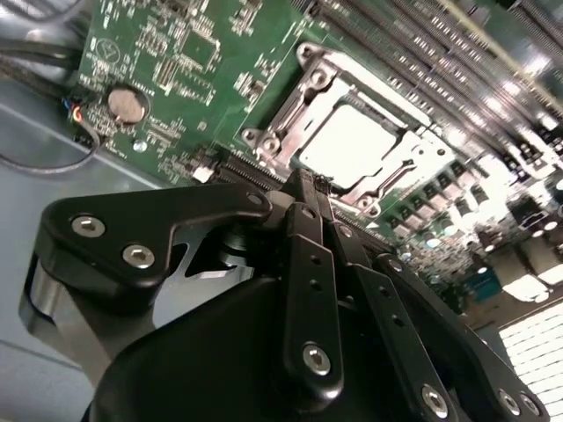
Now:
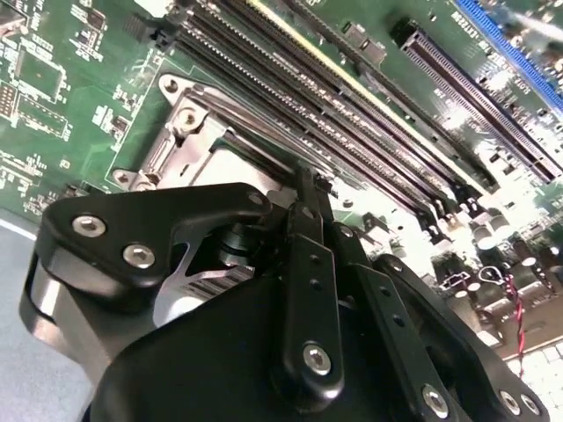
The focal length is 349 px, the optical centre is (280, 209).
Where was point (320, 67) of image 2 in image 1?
[434, 29]
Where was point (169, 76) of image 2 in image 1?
[305, 44]
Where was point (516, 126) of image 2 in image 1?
out of view
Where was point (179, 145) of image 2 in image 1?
[307, 103]
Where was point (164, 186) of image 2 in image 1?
[287, 141]
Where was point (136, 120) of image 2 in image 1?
[271, 83]
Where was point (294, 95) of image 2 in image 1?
[408, 55]
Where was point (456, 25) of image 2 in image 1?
out of view
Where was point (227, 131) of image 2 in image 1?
[349, 89]
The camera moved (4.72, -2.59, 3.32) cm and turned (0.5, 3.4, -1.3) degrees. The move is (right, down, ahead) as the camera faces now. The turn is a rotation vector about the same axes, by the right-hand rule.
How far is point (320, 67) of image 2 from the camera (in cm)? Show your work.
Same point in image 1: (434, 29)
Lens distortion: small
With the camera's turn undone = (434, 29) rotated by (-0.5, -3.4, 1.3) degrees = (413, 40)
Shift in x = 413 - 320 = 93 px
Pixels from centre = 413 - 280 = 133 px
Depth = (focal length * move right - pixels from centre * move ahead) / shift = (349 * 4.72 - 133 * 3.32) / 93 = (1647.28 - 441.56) / 93 = 1205.72 / 93 = 13.0 cm
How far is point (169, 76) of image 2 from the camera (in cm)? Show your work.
Same point in image 1: (305, 44)
Lens distortion: small
With the camera's turn undone = (305, 44) rotated by (-0.5, -3.4, 1.3) degrees = (288, 49)
Shift in x = 288 - 169 = 119 px
Pixels from centre = 288 - 280 = 8 px
Depth = (focal length * move right - pixels from centre * move ahead) / shift = (349 * 4.72 - 8 * 3.32) / 119 = (1647.28 - 26.56) / 119 = 1620.72 / 119 = 13.6 cm
